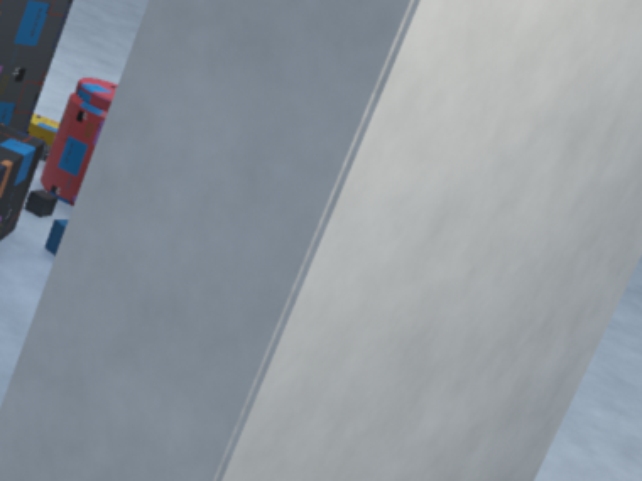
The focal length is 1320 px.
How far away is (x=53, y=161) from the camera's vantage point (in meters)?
1.393

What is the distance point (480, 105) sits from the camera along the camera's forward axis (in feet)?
2.443

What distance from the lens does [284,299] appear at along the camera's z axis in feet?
2.258

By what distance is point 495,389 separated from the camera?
38.33 inches

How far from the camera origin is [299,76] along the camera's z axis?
68.1 cm

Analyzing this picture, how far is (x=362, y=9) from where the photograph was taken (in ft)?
2.161

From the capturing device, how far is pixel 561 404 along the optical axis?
3.645 feet

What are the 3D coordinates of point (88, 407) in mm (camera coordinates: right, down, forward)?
(-134, 96, 767)

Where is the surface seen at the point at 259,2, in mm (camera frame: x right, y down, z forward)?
(-33, -126, 695)

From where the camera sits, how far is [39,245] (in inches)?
49.30

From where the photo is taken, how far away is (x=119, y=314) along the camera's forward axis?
2.470ft
